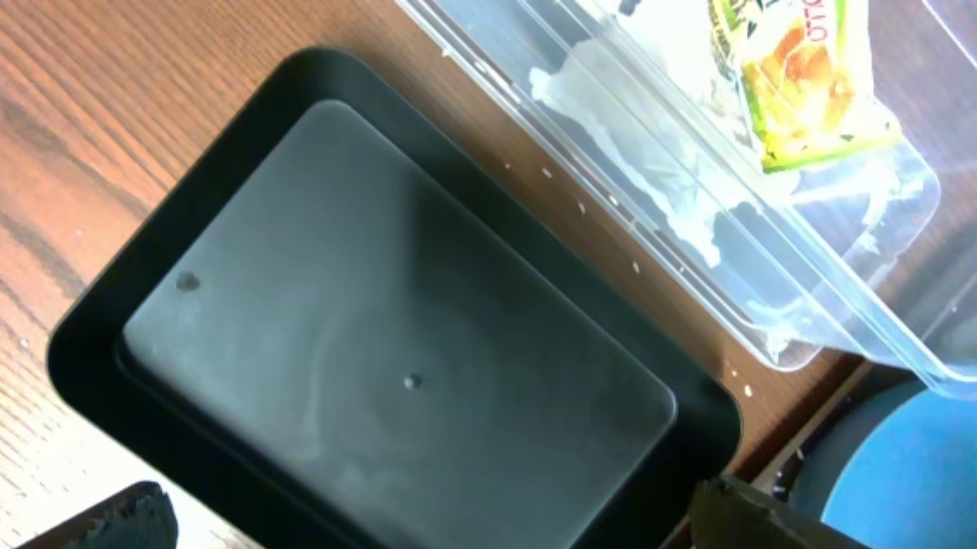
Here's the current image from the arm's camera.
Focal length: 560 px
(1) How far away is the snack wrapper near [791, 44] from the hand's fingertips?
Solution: About 26 centimetres from the snack wrapper near [791, 44].
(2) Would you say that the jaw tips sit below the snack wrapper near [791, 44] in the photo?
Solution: Yes.
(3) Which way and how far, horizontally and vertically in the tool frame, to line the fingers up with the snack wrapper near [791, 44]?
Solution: It's 16 centimetres right and 7 centimetres up in the gripper's frame.
